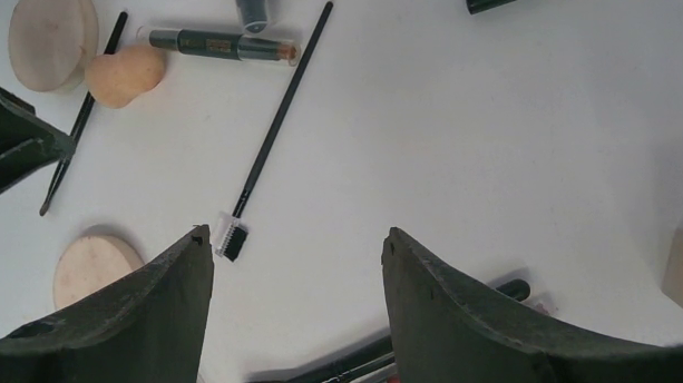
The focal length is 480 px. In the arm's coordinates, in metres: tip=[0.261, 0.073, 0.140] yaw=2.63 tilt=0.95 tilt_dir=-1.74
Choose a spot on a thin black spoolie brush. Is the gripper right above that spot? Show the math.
Thin black spoolie brush: pixel (231, 231)
Going straight down, the gripper lands at: (398, 206)
Gap right in the picture ≈ -0.109 m
Gap up in the picture ≈ -0.020 m
Picture right, in the arm's axes = (cos(yaw), sin(yaw)) = (cos(2.63), sin(2.63)) = (-0.872, 0.490)
Picture up, in the arm's axes = (-sin(yaw), cos(yaw)) = (-0.490, -0.872)
Move = gap right · picture right + gap up · picture up = -0.109 · (-0.872, 0.490) + (-0.020) · (-0.490, -0.872) = (0.105, -0.036) m
Target = tip + move = (0.261, 0.073) + (0.105, -0.036) = (0.366, 0.037) m
Length of the move = √(0.105² + (-0.036)²) = 0.111 m
Lined up (within 0.02 m)? 0.111 ≥ 0.02, so no
